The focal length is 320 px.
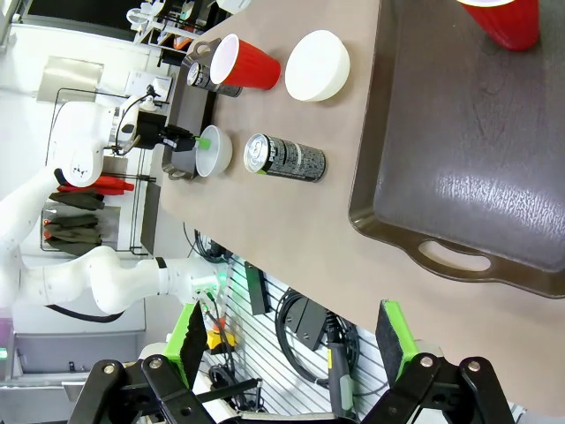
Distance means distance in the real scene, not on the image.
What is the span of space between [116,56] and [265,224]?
11.789 feet

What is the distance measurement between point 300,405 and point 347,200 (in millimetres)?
560

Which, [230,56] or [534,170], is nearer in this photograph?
[534,170]

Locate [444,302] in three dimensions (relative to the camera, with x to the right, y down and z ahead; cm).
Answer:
(17.6, 9.3, 32.0)

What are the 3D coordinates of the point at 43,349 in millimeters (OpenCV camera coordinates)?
(-3266, 1749, 3162)

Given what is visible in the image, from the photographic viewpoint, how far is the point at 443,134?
0.324 meters

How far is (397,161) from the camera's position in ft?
1.224

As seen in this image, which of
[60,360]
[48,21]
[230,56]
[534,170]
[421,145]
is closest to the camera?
[534,170]

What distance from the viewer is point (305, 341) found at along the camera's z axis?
67.5 centimetres

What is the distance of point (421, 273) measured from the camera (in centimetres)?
34.5

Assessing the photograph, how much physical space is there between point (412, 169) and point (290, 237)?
0.238 m

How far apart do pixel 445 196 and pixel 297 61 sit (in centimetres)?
29.9

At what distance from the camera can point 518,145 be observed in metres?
0.256

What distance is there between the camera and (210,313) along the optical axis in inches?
36.73

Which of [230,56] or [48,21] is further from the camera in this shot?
[48,21]

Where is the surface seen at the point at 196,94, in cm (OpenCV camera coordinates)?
(-25.8, -35.4, 84.6)

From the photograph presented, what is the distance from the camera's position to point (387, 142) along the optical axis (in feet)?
1.263

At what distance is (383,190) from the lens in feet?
1.276

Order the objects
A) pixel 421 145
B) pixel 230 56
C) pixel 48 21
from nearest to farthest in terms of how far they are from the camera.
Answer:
1. pixel 421 145
2. pixel 230 56
3. pixel 48 21

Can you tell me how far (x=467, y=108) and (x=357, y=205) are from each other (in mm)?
180

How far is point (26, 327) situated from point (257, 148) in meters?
4.541

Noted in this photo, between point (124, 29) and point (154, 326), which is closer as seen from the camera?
point (124, 29)

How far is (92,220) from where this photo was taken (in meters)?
3.499
